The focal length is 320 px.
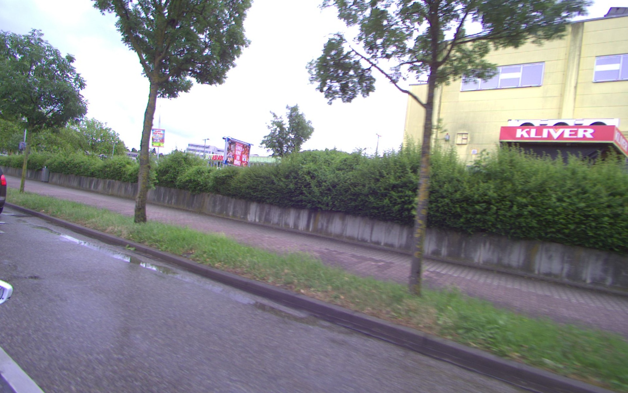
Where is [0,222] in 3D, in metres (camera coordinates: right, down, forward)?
(-8.31, 0.44, 8.52)

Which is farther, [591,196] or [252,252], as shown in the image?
[591,196]

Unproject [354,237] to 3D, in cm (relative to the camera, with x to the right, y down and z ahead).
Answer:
(142, 113, 1176)

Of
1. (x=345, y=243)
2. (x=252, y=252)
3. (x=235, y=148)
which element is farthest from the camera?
(x=235, y=148)

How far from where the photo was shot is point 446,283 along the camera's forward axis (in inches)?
275

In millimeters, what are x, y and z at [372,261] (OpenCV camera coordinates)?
(1496, 1427, 8529)

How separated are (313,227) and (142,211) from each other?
6114 mm

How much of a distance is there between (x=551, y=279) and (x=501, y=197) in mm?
2412

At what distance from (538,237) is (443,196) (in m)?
2.66

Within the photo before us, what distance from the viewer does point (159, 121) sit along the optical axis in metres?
18.9

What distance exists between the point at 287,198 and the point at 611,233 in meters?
9.90

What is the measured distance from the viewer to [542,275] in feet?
28.9

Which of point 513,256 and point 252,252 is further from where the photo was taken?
point 513,256

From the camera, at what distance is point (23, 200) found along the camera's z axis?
11.9 meters

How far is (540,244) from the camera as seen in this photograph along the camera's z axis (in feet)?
29.0

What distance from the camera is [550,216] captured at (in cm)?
834

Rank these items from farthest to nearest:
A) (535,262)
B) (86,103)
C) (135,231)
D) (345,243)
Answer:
(86,103) > (345,243) > (535,262) > (135,231)

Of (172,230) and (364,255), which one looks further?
(364,255)

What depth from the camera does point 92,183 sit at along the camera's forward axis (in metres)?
22.0

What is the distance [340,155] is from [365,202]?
2.60 metres

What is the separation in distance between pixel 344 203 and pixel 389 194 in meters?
1.75

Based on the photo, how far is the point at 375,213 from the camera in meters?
11.1

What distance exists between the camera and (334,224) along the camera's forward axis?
1223 centimetres
